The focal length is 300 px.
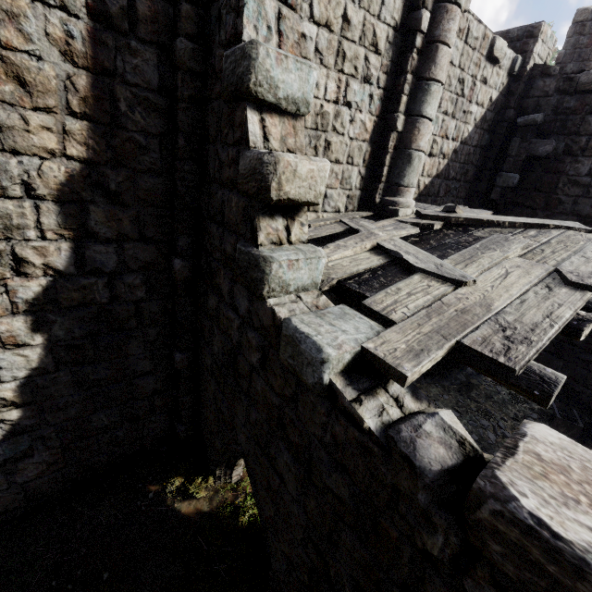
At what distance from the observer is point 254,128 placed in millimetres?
3076

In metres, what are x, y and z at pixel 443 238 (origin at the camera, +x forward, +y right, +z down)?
(5.13, 2.56, -1.00)

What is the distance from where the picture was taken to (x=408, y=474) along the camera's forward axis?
1.91 meters

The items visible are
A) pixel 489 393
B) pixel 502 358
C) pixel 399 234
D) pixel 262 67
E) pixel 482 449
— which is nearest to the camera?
pixel 502 358

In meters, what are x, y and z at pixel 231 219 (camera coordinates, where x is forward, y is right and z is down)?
(3.51, -0.76, -0.91)

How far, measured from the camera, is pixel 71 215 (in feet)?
12.0

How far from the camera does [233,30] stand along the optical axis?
306 cm

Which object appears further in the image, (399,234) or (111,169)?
(399,234)

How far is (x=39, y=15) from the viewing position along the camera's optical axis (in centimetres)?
292

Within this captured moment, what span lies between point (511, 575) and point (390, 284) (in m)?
2.59

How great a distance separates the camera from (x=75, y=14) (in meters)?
3.06

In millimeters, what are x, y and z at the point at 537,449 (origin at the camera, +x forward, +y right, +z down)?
(1753, 1432, 907)

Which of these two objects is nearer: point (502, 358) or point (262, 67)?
point (502, 358)

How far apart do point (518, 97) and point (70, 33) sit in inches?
419

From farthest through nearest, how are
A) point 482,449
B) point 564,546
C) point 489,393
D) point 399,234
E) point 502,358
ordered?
point 489,393 → point 482,449 → point 399,234 → point 502,358 → point 564,546

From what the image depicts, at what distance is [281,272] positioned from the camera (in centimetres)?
305

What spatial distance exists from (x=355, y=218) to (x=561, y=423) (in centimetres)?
716

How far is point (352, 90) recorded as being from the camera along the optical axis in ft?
17.9

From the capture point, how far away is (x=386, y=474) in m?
2.09

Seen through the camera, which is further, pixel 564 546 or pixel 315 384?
pixel 315 384

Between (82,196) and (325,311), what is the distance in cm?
331

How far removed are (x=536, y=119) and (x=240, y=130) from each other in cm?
875

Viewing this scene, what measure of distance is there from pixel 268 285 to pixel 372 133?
4.89 m
